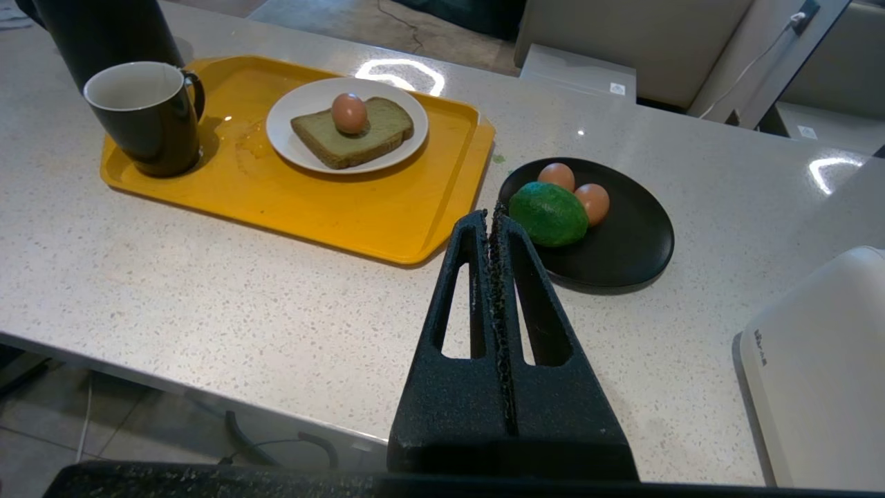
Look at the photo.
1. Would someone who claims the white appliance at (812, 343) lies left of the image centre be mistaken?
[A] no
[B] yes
[B] yes
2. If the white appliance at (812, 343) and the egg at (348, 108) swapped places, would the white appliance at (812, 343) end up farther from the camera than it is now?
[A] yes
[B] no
[A] yes
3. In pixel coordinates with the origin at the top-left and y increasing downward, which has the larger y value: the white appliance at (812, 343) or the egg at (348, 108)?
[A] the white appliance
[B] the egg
[A] the white appliance
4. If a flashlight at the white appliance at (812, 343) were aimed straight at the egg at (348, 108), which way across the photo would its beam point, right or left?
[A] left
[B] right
[A] left
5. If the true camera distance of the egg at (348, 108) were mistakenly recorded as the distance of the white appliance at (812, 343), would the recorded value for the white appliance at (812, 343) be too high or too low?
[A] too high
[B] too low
[A] too high
